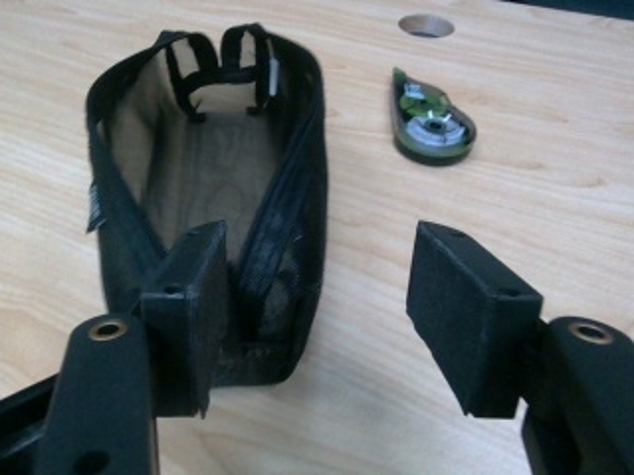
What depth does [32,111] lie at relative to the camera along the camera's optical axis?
0.954 ft

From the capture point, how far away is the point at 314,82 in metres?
0.191

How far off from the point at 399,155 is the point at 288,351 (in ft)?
0.550

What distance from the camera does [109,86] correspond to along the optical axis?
179 mm

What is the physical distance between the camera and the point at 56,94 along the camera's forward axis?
1.007 feet

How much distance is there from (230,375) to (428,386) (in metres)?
0.082

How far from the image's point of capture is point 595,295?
21.5 cm

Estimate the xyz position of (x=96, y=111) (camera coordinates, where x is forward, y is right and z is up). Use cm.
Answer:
(15.9, -8.6, 4.9)

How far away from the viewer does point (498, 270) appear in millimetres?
84

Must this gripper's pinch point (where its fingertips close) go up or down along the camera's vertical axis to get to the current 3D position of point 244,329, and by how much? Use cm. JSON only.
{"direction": "down", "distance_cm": 2.2}

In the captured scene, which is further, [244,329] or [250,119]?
[250,119]

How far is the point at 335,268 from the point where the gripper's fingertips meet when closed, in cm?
10.5

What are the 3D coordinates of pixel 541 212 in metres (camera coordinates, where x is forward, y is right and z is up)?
(0.250, 0.124, 0.014)

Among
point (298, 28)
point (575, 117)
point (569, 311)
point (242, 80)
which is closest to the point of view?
point (569, 311)

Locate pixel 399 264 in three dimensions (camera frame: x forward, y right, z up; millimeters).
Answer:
(220, 40, -13)

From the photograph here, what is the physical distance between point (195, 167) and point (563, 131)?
0.799 ft

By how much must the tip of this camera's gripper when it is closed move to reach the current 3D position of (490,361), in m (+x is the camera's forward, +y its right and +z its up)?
(-0.034, 0.032, -0.015)

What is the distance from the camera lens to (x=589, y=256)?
0.760ft

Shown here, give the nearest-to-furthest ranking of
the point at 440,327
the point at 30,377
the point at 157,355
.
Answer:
the point at 157,355
the point at 440,327
the point at 30,377

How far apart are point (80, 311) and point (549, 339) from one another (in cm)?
19.0

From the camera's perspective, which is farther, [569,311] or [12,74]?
[12,74]

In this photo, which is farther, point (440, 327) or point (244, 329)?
point (244, 329)

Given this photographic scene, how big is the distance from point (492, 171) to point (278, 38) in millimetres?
149

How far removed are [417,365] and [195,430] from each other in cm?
9.4

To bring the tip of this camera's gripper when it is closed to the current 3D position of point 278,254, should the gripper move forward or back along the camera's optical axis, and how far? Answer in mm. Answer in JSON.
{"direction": "forward", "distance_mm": 24}

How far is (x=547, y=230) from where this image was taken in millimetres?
242

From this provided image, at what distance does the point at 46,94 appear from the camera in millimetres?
306
